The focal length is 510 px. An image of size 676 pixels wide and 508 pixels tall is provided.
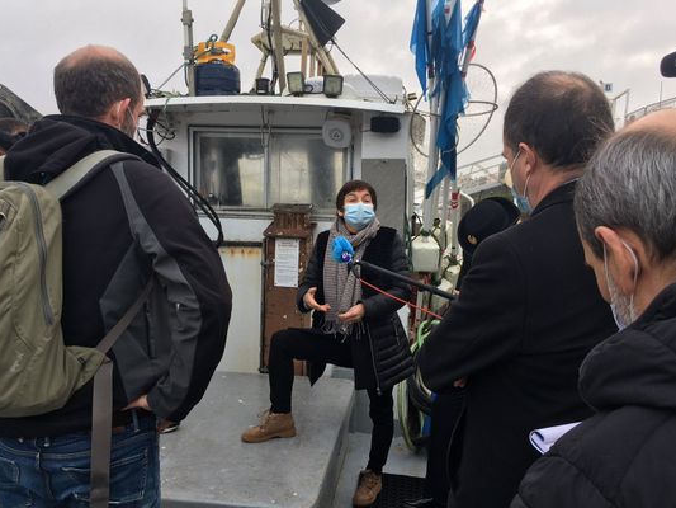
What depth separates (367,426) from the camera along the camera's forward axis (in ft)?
12.7

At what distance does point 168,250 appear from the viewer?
1.46 m

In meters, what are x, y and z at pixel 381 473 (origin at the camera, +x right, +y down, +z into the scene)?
(0.25, 1.28, 3.00)

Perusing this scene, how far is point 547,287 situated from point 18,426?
1490 mm

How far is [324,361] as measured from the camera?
3123 millimetres

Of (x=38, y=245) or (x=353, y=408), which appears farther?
(x=353, y=408)

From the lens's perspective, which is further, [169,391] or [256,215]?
[256,215]

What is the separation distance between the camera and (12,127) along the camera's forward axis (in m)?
2.82

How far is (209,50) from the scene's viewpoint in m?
4.82

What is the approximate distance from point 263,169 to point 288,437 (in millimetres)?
2754

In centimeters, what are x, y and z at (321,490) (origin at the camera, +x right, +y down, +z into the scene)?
(-8, 117, 254)

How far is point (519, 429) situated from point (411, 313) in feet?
10.7

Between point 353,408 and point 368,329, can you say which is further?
point 353,408

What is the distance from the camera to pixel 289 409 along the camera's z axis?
3065mm

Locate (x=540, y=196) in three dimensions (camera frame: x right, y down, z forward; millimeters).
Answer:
(584, -166, 1480)

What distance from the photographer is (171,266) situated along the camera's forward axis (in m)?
1.47

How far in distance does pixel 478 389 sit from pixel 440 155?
3531 mm

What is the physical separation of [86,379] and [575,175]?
1.47 meters

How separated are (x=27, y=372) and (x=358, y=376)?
1.84 metres

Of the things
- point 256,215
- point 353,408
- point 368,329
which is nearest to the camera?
point 368,329

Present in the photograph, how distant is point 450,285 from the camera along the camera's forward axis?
5.64 metres

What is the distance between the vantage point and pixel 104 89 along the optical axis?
1600mm

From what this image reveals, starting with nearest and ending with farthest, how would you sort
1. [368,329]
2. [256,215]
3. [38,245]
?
[38,245], [368,329], [256,215]
